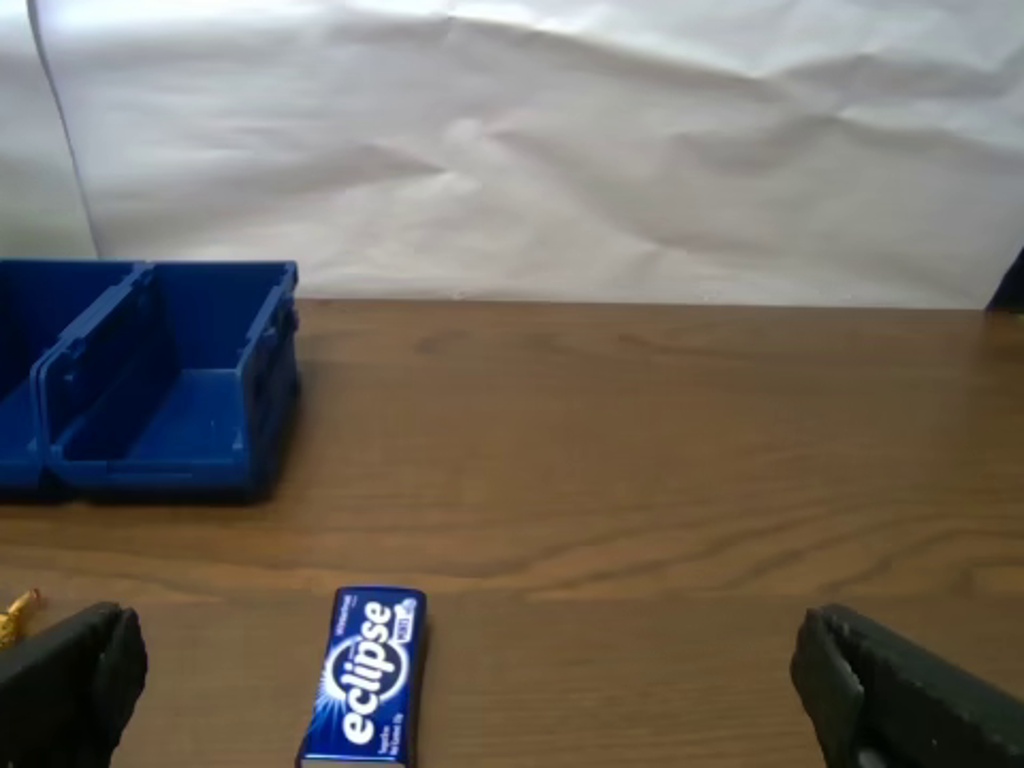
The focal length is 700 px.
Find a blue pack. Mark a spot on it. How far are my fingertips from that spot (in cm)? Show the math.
Where the fingertips would meet: pixel (480, 605), depth: about 9.9 cm
Blue pack: pixel (361, 732), depth: about 24.2 cm
Ahead = object depth - fingertip depth = 24.2 - 9.9 = 14.3 cm
Right of the fingertips: about -4.1 cm
Down from the fingertips: about 8.8 cm
Distance = sqrt(ahead^2 + right^2 + down^2) = sqrt(14.3^2 + (-4.1)^2 + 8.8^2) = 17.3 cm
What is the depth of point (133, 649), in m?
0.10
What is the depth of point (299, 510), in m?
0.37
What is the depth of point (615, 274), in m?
0.62
